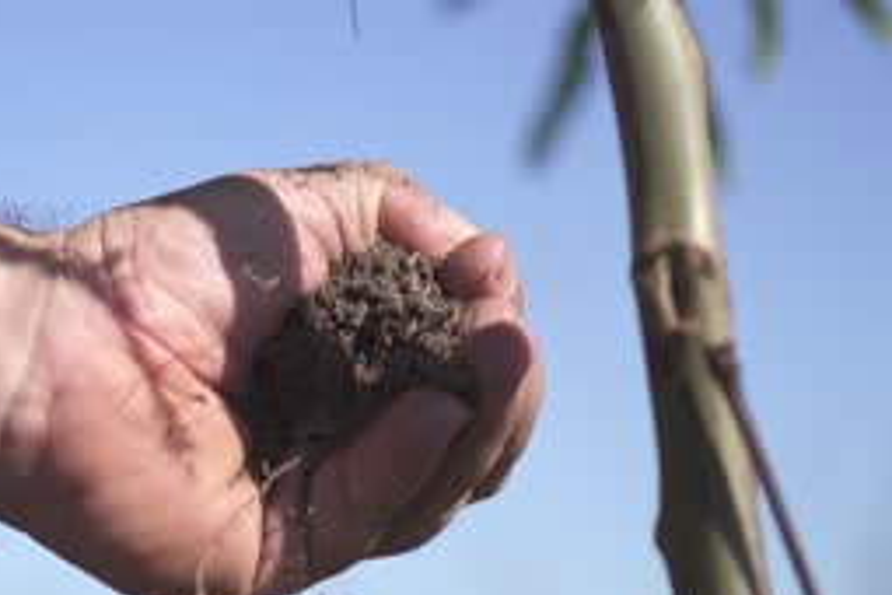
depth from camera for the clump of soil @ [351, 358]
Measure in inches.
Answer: Maybe 22.9 inches.
